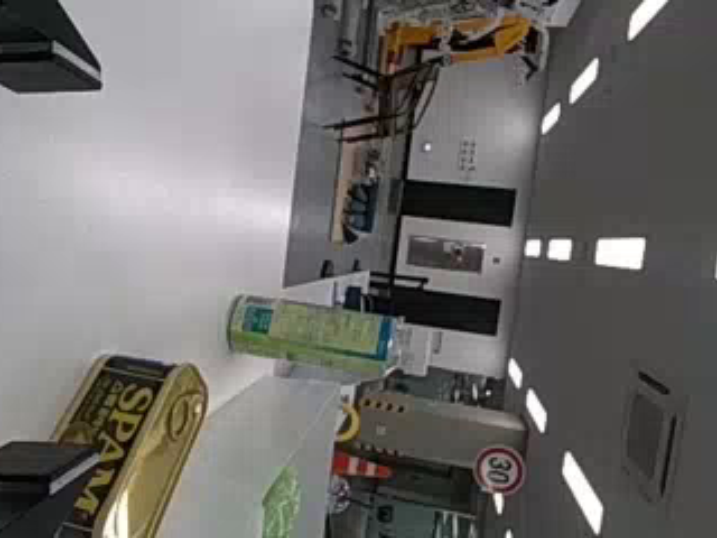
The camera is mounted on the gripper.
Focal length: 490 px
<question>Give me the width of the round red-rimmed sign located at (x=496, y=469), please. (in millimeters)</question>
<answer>Roughly 462 millimeters.</answer>
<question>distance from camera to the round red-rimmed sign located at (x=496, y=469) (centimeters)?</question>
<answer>That's 449.5 centimeters.</answer>
